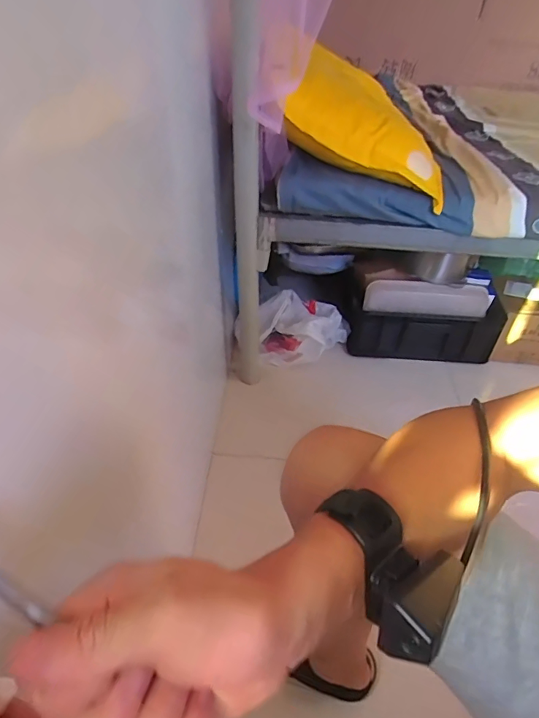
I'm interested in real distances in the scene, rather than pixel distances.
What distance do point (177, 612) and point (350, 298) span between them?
1.150 meters

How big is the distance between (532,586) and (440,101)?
140.2cm

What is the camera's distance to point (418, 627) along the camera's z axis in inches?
9.01

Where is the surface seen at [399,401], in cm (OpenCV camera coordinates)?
(36.0, 11.7, 126.5)

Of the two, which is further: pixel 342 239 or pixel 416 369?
pixel 416 369

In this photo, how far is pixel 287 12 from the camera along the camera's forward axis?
76.6 cm

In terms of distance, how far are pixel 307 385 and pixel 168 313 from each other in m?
0.422

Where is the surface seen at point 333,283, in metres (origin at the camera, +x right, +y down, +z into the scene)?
(0.202, -0.237, 1.458)

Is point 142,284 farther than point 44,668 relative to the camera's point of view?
Yes

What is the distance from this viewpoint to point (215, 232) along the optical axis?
1.051 meters

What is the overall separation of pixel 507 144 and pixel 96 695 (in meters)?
1.356

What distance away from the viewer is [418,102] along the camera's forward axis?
1.397 m

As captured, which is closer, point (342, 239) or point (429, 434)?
point (429, 434)

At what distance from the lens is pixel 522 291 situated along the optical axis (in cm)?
128.7

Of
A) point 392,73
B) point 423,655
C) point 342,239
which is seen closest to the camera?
point 423,655

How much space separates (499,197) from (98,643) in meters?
0.945

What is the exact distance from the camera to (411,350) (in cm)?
127.3

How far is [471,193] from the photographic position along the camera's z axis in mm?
857

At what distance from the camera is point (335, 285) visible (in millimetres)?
1457

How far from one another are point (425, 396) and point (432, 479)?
3.290 feet

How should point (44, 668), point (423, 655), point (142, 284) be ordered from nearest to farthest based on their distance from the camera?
point (44, 668)
point (423, 655)
point (142, 284)

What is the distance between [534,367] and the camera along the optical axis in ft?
4.188

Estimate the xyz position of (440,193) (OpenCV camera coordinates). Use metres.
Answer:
(0.317, -0.305, 0.854)
